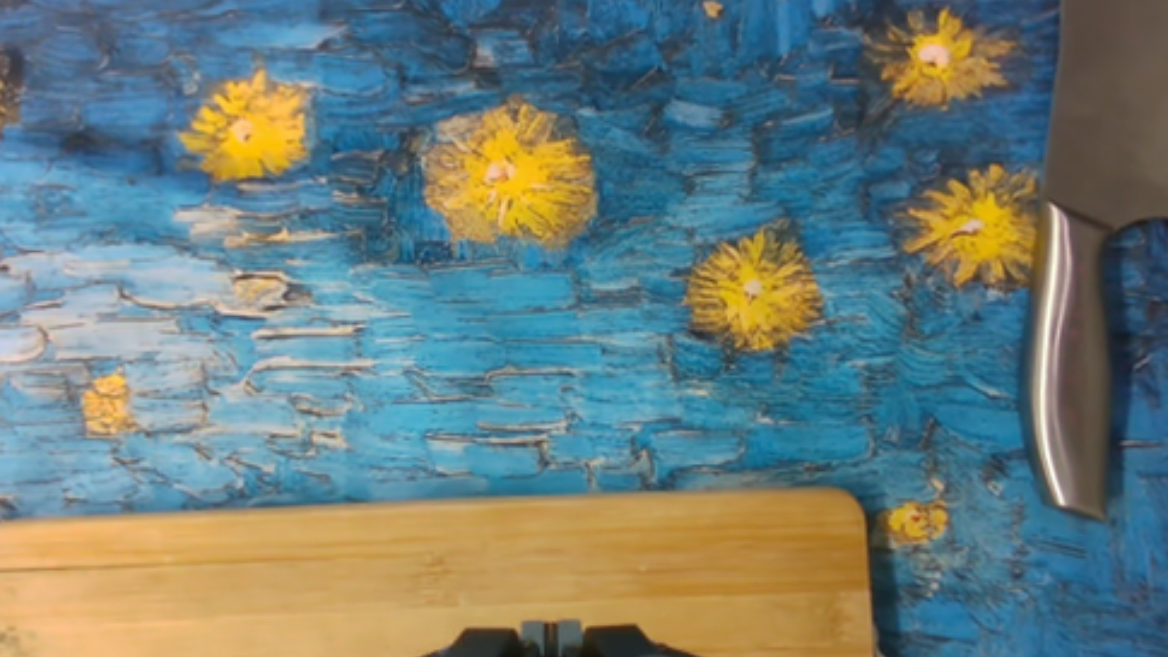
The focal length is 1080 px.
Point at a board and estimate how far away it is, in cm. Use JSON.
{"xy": [150, 614], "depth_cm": 40.7}
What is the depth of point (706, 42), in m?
0.437
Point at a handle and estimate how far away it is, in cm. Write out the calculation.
Pixel: (1065, 352)
Edge pixels: (1066, 215), (1066, 508)
Apparent span = 508 − 215 = 293 px
Real span ≈ 11.3 cm
Depth = focal length × real span ÷ apparent span = 1080 × 11.3 ÷ 293 = 41.7 cm
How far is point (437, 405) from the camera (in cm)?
42.7
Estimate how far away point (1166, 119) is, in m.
0.435
